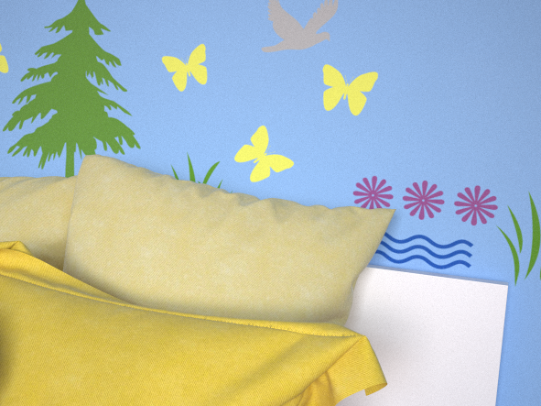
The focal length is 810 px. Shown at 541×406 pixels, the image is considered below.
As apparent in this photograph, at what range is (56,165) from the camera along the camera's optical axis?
1797 millimetres

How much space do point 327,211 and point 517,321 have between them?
420mm

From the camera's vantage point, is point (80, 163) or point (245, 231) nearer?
point (245, 231)

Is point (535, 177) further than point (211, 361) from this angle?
Yes

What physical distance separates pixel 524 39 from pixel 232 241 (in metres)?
0.67

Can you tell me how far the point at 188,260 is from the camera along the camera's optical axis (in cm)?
133

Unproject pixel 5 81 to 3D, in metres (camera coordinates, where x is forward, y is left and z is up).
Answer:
(1.83, 0.61, 0.28)

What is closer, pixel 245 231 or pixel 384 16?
pixel 245 231

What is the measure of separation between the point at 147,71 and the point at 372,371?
949 millimetres

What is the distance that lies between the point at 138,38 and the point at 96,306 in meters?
0.79

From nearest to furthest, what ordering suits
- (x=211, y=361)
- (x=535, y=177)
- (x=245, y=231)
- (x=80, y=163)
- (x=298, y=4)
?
(x=211, y=361)
(x=245, y=231)
(x=535, y=177)
(x=298, y=4)
(x=80, y=163)

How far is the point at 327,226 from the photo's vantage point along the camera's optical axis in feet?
4.64

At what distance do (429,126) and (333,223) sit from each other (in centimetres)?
30

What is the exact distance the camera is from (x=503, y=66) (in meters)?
1.53

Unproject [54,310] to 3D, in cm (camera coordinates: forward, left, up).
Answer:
(111, 30, -15)

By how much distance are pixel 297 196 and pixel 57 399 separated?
0.77 m

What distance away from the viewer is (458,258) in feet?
5.12

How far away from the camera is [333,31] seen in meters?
1.62

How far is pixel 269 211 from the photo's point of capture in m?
1.41

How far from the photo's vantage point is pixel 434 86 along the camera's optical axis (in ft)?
5.14

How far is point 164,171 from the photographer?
5.66 ft

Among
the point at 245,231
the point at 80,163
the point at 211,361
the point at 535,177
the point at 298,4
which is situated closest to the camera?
the point at 211,361

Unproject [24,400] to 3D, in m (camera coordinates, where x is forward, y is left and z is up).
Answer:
(1.02, 0.31, -0.25)
